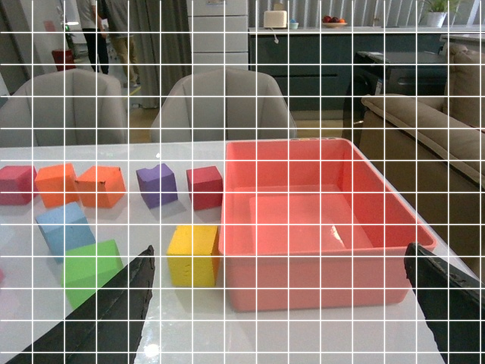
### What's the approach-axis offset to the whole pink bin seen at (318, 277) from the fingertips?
About 16.8 cm along the axis.

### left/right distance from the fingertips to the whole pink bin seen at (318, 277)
Something like 7.7 cm right.

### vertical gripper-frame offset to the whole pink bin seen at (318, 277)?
A correction of 19.1 cm down.

